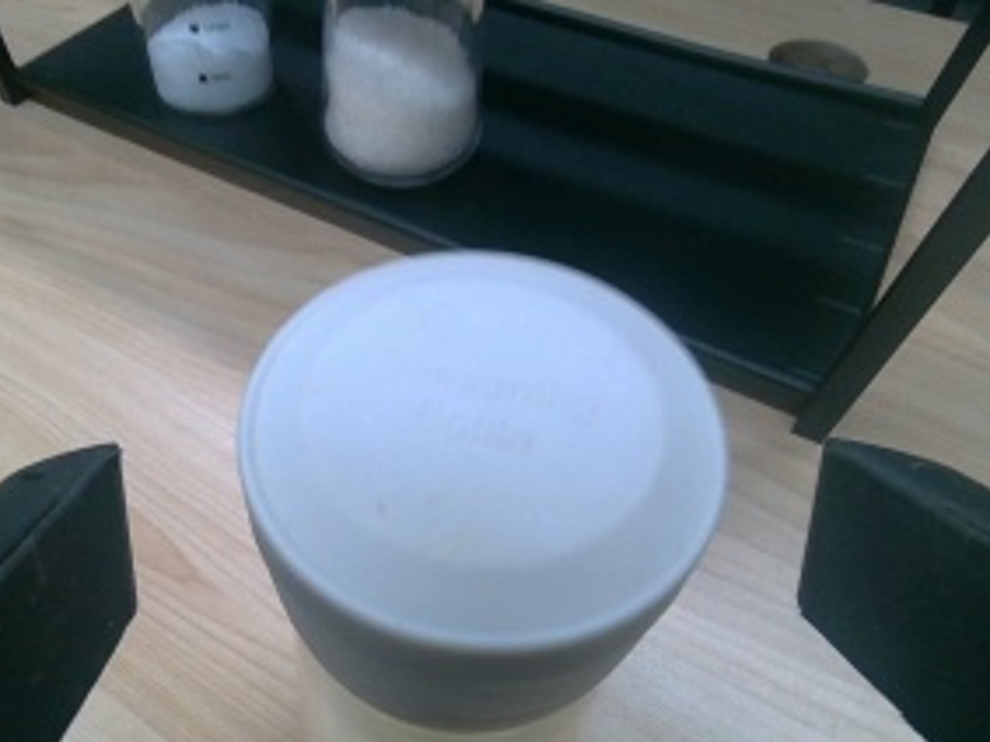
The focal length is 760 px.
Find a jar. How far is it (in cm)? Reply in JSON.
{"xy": [484, 460], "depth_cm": 8.1}
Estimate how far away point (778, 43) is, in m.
0.393
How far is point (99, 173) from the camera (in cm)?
32.3
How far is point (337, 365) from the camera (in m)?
0.089
